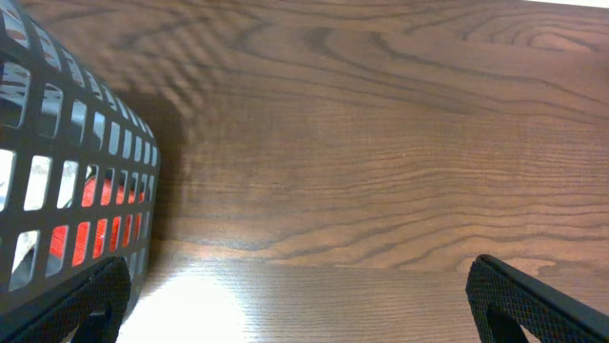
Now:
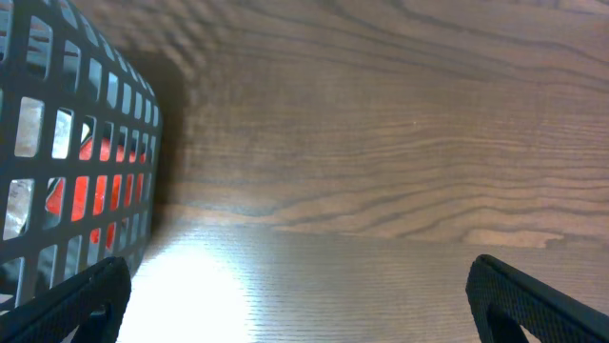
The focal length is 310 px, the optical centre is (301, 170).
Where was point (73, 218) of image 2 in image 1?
[75, 262]
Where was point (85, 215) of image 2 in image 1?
[85, 258]
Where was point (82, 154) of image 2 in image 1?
[84, 201]
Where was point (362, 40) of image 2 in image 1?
[350, 79]
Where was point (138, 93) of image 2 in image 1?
[138, 137]
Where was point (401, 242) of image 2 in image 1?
[395, 272]
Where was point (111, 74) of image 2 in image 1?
[114, 124]
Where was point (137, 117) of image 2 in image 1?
[137, 160]
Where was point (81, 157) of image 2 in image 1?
[83, 204]
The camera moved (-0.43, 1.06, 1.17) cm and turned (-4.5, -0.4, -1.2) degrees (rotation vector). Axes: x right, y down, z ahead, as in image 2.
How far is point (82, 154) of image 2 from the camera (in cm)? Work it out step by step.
Same point in image 1: (84, 201)
Lens distortion: small
Without the rotation = (84, 201) rotated by (4.5, 0.4, 1.2) degrees = (88, 172)
Disparity in y = 172 − 154 = 18 px
Pixels from centre = 172 − 170 = 2 px
Depth = (focal length × move down − pixels from centre × move ahead) / disparity = (310 × 1.06 − 2 × 1.17) / 18 = (328.6 − 2.34) / 18 = 326.26 / 18 = 18.1 cm
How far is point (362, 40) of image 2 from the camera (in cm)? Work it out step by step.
Same point in image 1: (350, 79)
Lens distortion: small
Without the rotation = (350, 79) rotated by (4.5, 0.4, 1.2) degrees = (356, 53)
Disparity in y = 53 − 40 = 13 px
Pixels from centre = 53 − 170 = -117 px
Depth = (focal length × move down − pixels from centre × move ahead) / disparity = (310 × 1.06 − (-117) × 1.17) / 13 = (328.6 − (-136.89)) / 13 = 465.49 / 13 = 35.8 cm
